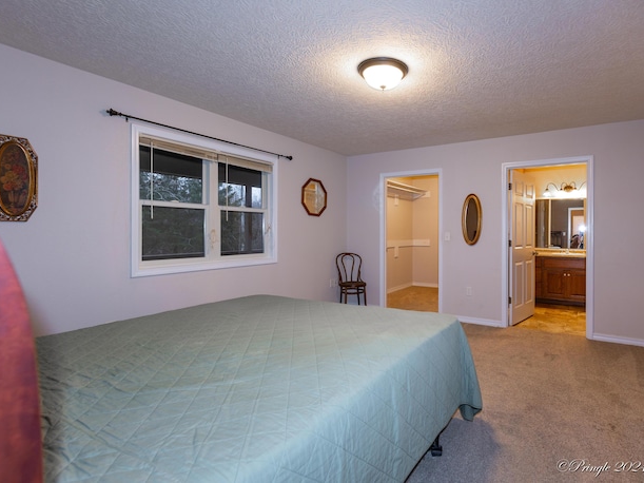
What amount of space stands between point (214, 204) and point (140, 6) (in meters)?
2.06

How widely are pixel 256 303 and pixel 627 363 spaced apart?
329 centimetres

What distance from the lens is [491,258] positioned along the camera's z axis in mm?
4724

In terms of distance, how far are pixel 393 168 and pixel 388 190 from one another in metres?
2.01

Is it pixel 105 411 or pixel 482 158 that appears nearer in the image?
pixel 105 411

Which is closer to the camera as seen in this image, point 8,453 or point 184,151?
point 8,453

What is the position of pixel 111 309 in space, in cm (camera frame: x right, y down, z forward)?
(-162, 52, 297)

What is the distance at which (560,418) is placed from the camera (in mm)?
2384

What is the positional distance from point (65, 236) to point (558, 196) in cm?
678

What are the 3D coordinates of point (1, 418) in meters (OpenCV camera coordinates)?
(-0.17, 0.09, 0.20)

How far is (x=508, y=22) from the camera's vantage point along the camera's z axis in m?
2.16

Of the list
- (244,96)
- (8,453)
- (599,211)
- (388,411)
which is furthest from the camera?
(599,211)

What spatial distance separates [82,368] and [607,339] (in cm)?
473

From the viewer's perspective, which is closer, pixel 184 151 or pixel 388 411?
pixel 388 411

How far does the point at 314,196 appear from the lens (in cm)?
513

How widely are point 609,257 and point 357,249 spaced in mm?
3026

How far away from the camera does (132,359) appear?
155 cm

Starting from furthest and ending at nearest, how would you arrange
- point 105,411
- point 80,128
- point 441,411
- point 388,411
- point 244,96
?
point 244,96, point 80,128, point 441,411, point 388,411, point 105,411

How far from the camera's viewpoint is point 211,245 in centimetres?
387

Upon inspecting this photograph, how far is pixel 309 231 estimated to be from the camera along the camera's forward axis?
5.04 metres

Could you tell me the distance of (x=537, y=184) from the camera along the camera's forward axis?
6475 mm

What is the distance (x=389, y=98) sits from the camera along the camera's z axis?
11.0ft

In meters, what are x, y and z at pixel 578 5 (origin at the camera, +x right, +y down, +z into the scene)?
(1.34, -1.23, 1.99)
